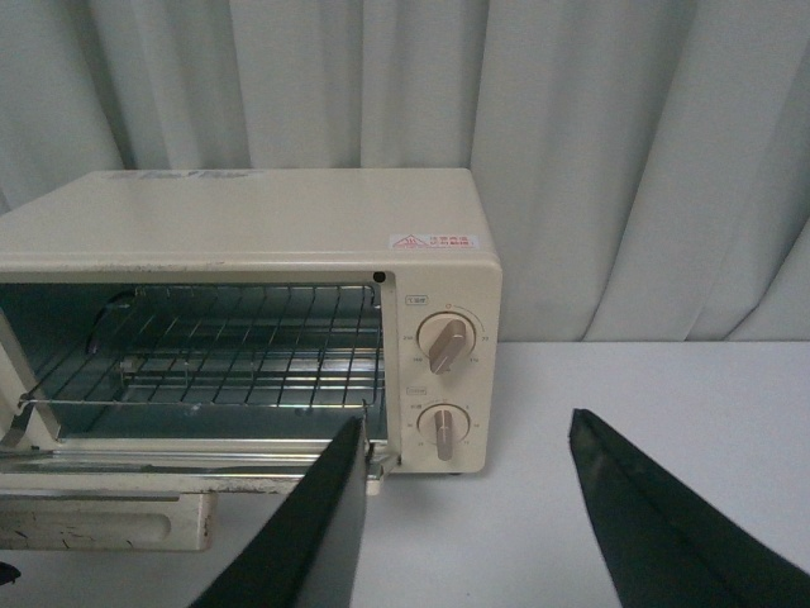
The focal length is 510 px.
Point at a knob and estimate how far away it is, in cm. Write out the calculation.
Location: (443, 343)
Edge pixels: (423, 351), (472, 327)
Size in the image = √((472 - 423)² + (351 - 327)²) = 55 px
Physical size ≈ 3.4 cm
Distance from the camera = focal length × physical size / size in the image = 510 × 3.4 / 55 = 31.5 cm
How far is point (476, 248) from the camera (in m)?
0.30
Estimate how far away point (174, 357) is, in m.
0.47
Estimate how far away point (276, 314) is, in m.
0.49
